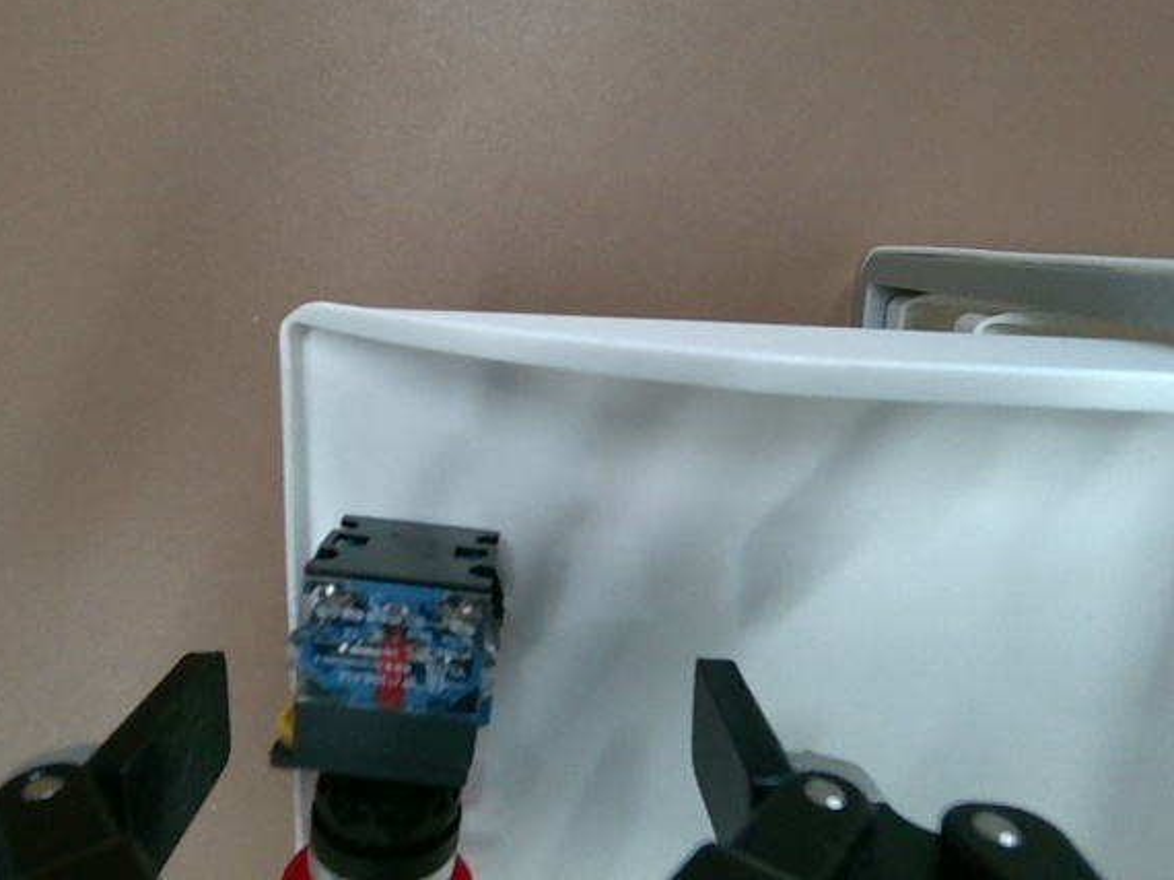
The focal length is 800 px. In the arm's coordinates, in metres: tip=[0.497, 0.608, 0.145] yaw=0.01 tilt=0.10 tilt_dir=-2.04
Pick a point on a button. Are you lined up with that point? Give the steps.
Button: at (398, 648)
Where the gripper would land: (467, 678)
Gap right in the image ≈ -0.010 m
Gap up in the image ≈ 0.018 m
Image right, in the arm's axes = (cos(yaw), sin(yaw)) = (cos(0.01), sin(0.01)) = (1.000, 0.010)
Image up, in the arm's axes = (-sin(yaw), cos(yaw)) = (-0.010, 1.000)
Move = gap right × image right + gap up × image up = -0.010 × (1.000, 0.010) + 0.018 × (-0.010, 1.000) = (-0.010, 0.018) m
Target = tip + move = (0.497, 0.608) + (-0.010, 0.018) = (0.487, 0.626) m
Distance to move = √((-0.010)² + 0.018²) = 0.021 m
Lined up (within 0.02 m)? 0.021 ≥ 0.02, so no
